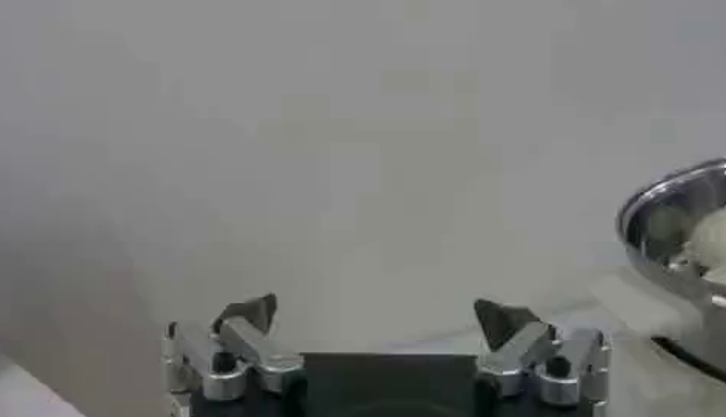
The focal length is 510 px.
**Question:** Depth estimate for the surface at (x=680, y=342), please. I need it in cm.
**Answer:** 36.8 centimeters

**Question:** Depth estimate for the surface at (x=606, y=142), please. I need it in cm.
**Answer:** 64.9 centimeters

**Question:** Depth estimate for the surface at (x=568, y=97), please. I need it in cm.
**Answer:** 63.4 centimeters

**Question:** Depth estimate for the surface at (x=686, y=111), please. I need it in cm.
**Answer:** 62.5 centimeters

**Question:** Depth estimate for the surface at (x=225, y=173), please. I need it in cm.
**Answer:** 69.8 centimeters

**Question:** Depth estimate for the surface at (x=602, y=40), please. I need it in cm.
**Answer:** 60.6 centimeters

